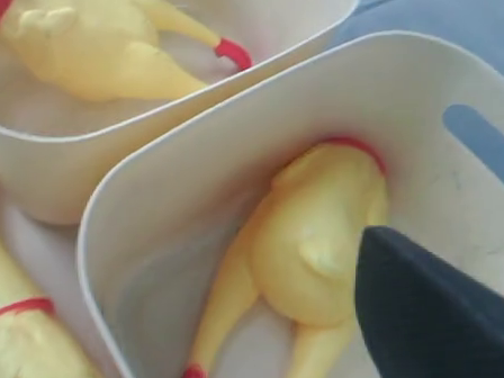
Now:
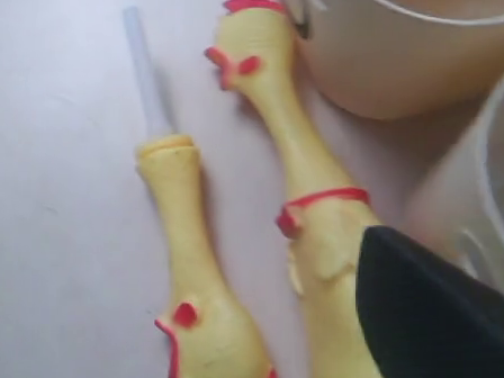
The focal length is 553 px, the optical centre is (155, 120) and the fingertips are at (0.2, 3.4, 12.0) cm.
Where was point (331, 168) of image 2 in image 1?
[13, 283]
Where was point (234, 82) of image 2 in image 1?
out of view
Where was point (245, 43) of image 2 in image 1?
out of view
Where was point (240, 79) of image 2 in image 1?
out of view
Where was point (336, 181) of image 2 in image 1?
[15, 296]
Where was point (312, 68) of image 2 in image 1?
[3, 184]
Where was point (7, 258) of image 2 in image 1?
out of view
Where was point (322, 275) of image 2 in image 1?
out of view
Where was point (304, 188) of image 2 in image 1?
out of view
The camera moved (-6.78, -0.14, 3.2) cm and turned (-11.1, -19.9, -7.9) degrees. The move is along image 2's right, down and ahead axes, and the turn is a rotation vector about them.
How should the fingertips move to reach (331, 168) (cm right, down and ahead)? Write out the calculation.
Match in image 1: (13, 283)
Lens distortion: small
Without the rotation = (13, 283) rotated by (11.1, 19.9, 7.9) degrees = (197, 161)
Parallax in x = 197 - 331 = -134 px
Pixels from centre = 197 - 155 = 42 px
Depth = (focal length * move right - pixels from centre * move ahead) / parallax = (553 * (-6.78) - 42 * 3.2) / (-134) = (-3749.34 - 134.4) / (-134) = -3883.74 / (-134) = 29.0 cm
Right of the camera = (x - centre x) * depth / focal length = (331 - 155) * 29.0 / 553 = 9.2 cm
Down from the camera = (y - centre y) * depth / focal length = (168 - 120) * 29.0 / 553 = 2.5 cm
From the fingertips = (right, down, depth) - fingertips = (9.2, 2.5, 29.0) - (0.2, 3.4, 12.0) = (9.0, -0.9, 17.0) cm
Between the fingers? no
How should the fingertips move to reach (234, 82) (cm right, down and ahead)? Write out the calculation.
Match in image 1: out of view, so can't triangulate
Depth ~ 35.1 cm
Right of the camera = (x - centre x) * depth / focal length = (234 - 155) * 35.1 / 553 = 5.0 cm
Down from the camera = (y - centre y) * depth / focal length = (82 - 120) * 35.1 / 553 = -2.4 cm
From the fingertips = (right, down, depth) - fingertips = (5.0, -2.4, 35.1) - (0.2, 3.4, 12.0) = (4.8, -5.8, 23.1) cm
Between the fingers? no
